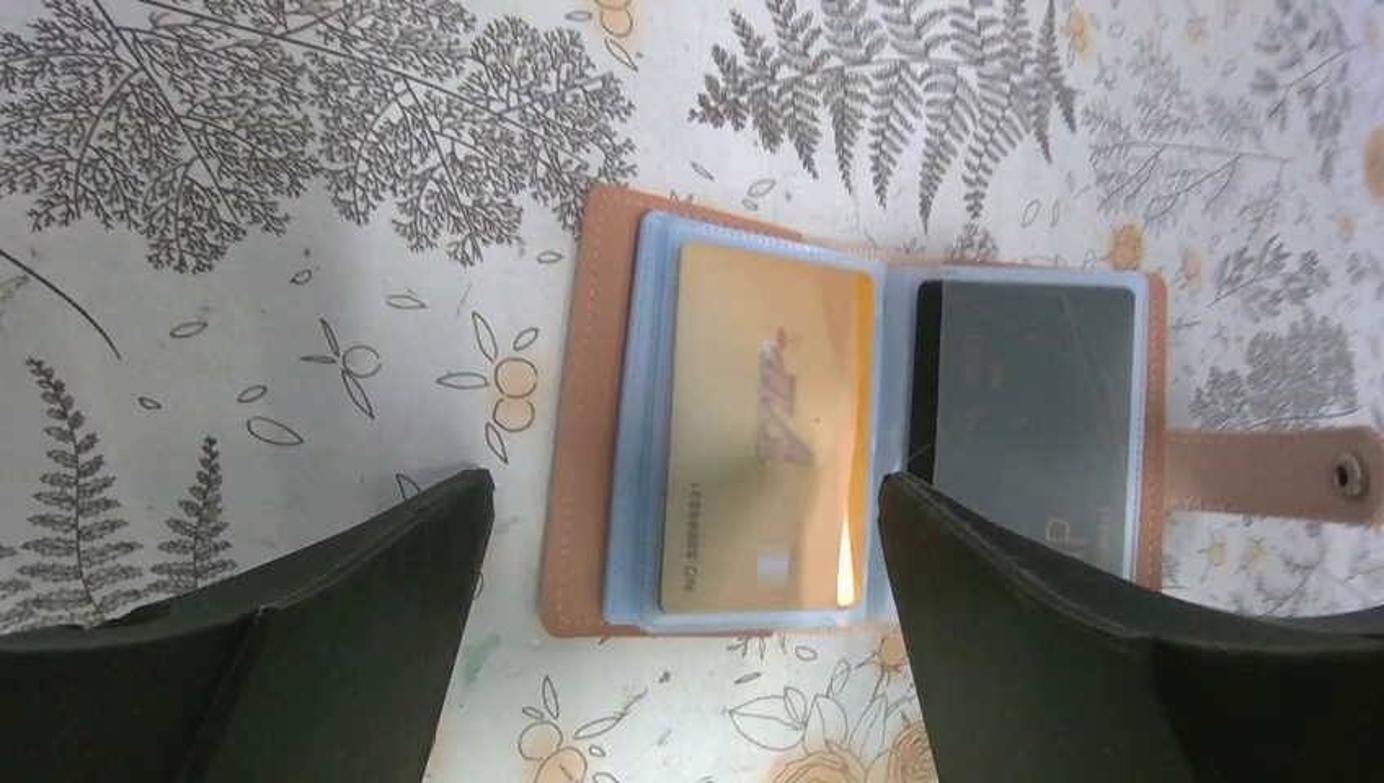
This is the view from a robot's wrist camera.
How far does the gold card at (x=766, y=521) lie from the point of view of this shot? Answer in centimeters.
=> 16.8 cm.
